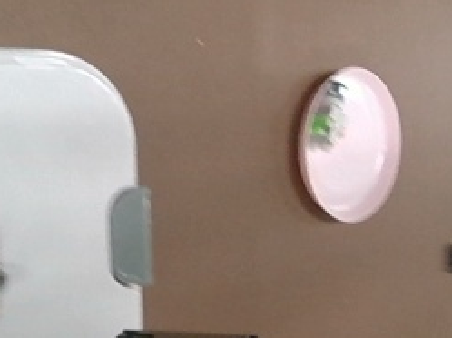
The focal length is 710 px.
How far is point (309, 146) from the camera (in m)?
0.78
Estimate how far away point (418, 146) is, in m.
0.96
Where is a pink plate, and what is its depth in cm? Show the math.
Position in the image: (349, 137)
Edges: (350, 68), (350, 222)
Span in the image = 222 − 68 = 154 px
True span ≈ 18.2 cm
Distance from the camera = focal length × true span / span in the image = 710 × 18.2 / 154 = 83.9 cm
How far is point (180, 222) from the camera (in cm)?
68.1
